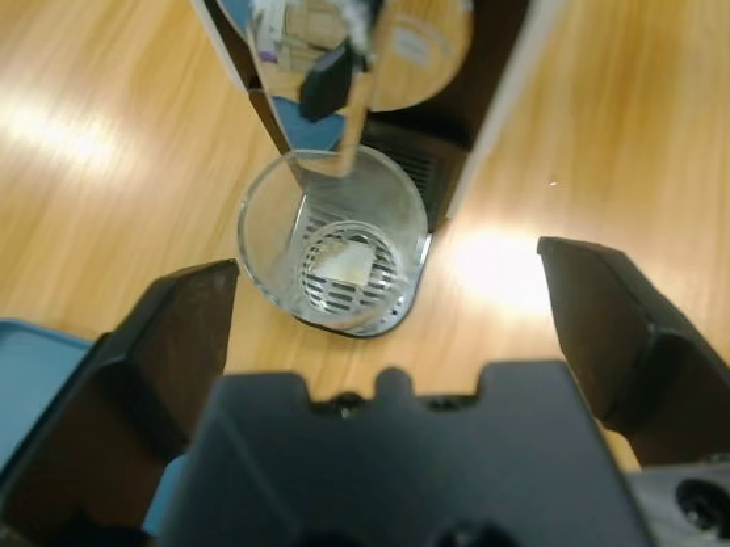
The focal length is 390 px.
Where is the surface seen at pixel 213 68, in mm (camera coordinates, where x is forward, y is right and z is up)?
(294, -110, 149)

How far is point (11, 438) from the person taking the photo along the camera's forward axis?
236 millimetres

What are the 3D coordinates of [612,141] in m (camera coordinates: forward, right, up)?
(0.272, 0.175, 0.094)

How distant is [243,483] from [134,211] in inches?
10.73

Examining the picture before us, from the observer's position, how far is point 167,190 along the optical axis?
0.273 metres

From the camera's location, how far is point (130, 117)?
0.287 metres

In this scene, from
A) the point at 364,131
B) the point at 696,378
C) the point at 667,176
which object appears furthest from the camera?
the point at 667,176

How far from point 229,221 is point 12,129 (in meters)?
0.177

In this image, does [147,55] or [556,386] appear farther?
[147,55]

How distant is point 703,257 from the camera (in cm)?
24.9

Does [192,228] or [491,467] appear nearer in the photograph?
[491,467]

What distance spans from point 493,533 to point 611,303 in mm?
64

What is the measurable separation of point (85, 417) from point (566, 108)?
321mm

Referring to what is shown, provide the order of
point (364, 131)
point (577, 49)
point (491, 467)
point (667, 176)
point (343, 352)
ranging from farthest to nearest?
point (577, 49) > point (667, 176) > point (343, 352) > point (364, 131) > point (491, 467)

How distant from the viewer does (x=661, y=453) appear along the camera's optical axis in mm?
72

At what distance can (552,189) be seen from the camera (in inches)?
10.42

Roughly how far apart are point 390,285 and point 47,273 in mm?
224

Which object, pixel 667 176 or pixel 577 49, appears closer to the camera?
pixel 667 176

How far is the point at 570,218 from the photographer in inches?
10.21

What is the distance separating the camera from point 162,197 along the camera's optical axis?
0.272m

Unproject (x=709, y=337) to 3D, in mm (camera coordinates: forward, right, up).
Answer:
(236, 221, -41)

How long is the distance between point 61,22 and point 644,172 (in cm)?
44.6

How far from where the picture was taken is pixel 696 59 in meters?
0.286
